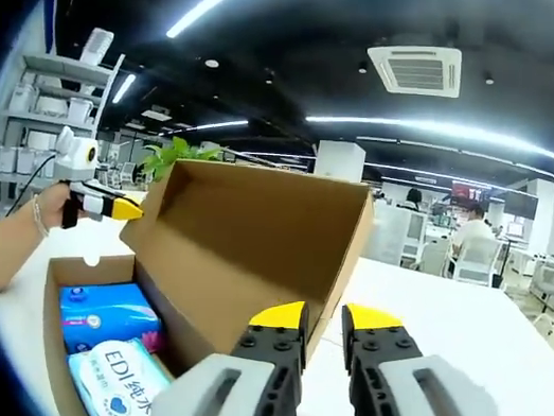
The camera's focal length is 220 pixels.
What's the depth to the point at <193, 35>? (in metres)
2.105
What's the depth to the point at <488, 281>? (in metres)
1.388
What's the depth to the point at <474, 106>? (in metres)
1.880
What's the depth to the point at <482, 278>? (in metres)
1.439
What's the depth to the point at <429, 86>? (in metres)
1.807
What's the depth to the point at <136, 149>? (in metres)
5.039
